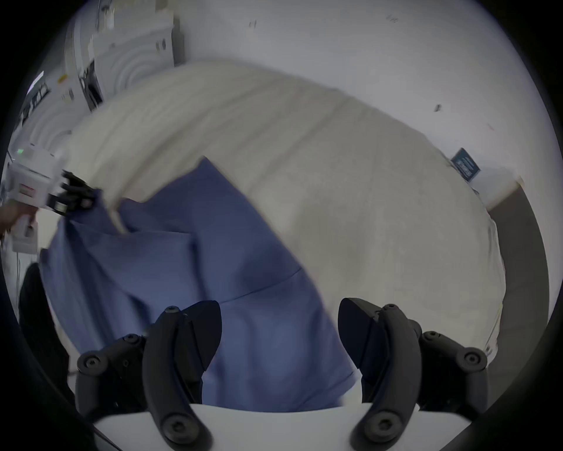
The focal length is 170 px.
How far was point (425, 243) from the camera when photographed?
228mm

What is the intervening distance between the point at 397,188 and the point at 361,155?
0.098 meters

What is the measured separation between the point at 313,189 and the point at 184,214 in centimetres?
17.8

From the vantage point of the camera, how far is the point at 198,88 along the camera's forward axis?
1.203 feet

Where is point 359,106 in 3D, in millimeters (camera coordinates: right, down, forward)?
(284, -433, 461)

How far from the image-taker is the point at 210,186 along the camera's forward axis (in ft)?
0.655

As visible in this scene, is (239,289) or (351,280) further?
(351,280)

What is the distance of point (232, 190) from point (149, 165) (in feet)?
0.572

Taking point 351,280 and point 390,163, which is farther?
point 390,163

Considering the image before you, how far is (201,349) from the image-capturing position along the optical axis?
0.069m

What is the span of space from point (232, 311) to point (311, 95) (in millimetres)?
588

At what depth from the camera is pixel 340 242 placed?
206 millimetres

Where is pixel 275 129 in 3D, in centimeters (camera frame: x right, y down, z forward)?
(-1.2, -18.6, 29.0)

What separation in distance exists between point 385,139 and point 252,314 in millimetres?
505

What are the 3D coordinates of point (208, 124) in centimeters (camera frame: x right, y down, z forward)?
(-14.7, -20.5, 27.6)

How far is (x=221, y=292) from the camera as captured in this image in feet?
0.498

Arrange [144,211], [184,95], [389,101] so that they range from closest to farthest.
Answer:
[144,211] < [184,95] < [389,101]

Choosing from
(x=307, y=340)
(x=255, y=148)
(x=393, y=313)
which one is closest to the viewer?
(x=393, y=313)

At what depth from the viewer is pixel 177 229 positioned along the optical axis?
0.171 metres

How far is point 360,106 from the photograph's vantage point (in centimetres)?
46.4

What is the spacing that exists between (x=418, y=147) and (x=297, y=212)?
0.556 metres

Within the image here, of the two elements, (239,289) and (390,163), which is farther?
(390,163)

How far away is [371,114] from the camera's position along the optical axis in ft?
1.468
